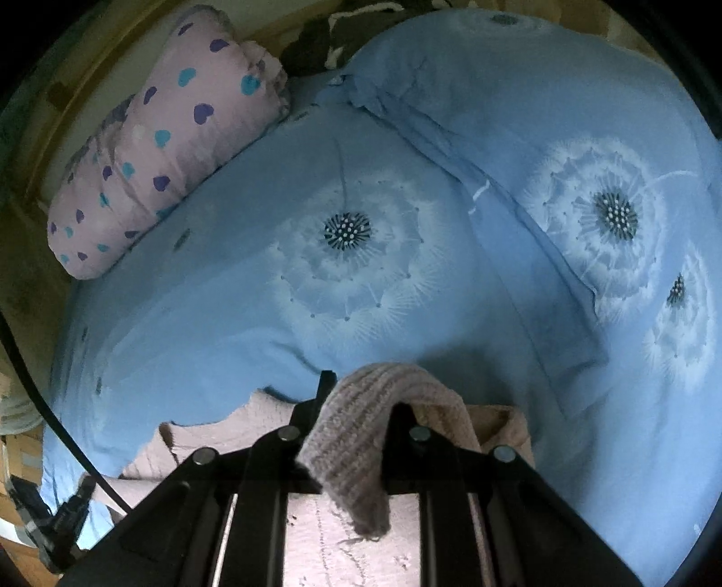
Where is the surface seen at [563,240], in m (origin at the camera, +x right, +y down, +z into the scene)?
(0.147, -0.045, 0.146)

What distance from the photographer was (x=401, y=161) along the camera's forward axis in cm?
28.1

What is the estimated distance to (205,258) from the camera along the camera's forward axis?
0.372 meters

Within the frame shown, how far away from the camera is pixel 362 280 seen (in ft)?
0.765

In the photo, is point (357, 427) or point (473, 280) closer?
point (357, 427)

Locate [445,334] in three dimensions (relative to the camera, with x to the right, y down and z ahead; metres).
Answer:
(0.066, 0.020, 0.184)

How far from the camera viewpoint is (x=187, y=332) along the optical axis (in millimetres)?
309

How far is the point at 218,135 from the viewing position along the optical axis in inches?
17.44

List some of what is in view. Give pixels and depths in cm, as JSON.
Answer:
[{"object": "blue cover", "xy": [226, 339], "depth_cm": 27.2}]

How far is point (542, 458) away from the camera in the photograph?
121 millimetres

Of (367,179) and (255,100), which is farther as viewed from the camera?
(255,100)

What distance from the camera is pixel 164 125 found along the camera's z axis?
1.238 feet

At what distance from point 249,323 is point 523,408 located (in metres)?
0.249

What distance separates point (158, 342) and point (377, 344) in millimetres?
330

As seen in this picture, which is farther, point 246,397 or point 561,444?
point 246,397

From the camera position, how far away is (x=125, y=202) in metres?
0.472

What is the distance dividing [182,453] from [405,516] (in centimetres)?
24.1

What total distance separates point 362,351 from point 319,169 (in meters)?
0.265
